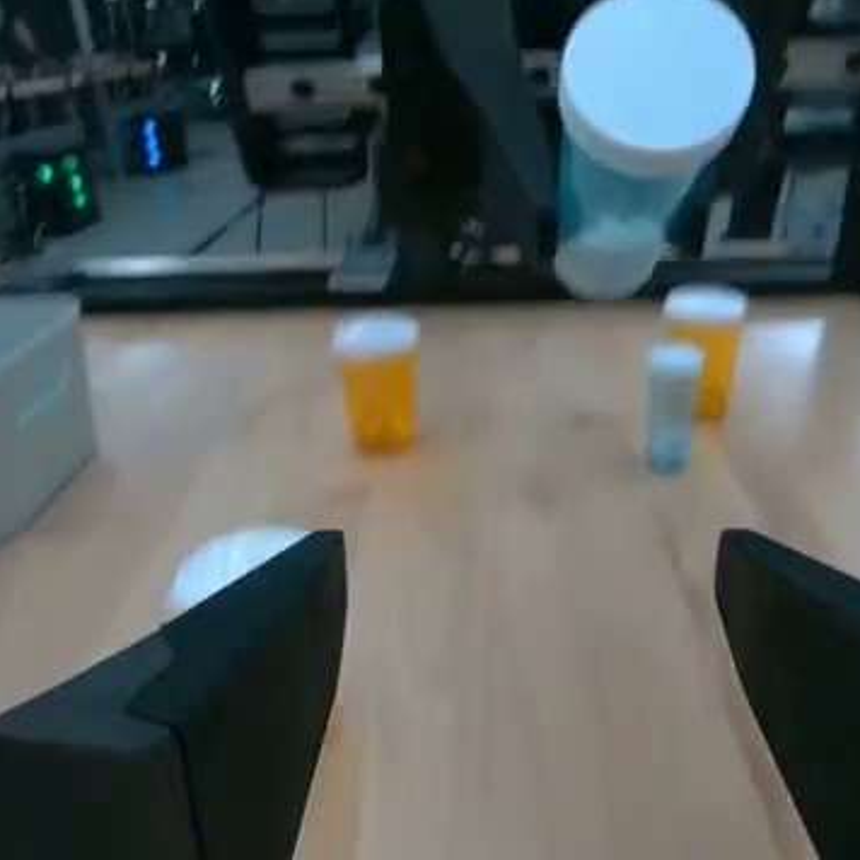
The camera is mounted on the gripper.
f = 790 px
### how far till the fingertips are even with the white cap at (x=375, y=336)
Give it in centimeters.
31.3 centimeters

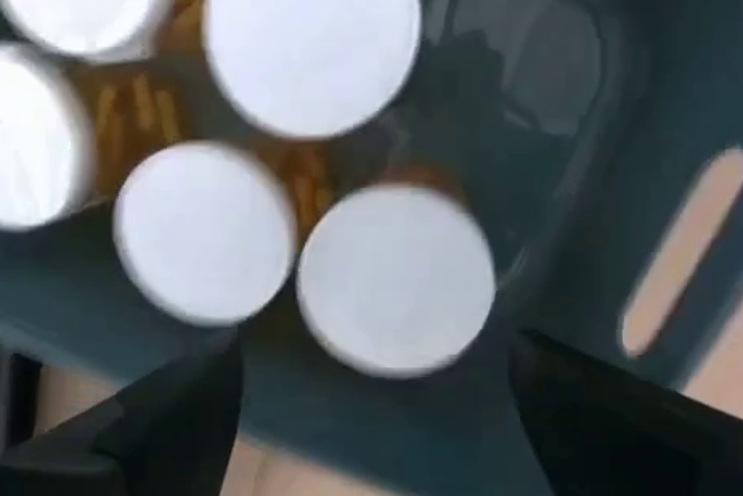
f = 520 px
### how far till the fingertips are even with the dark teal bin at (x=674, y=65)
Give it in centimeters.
4.2 centimeters

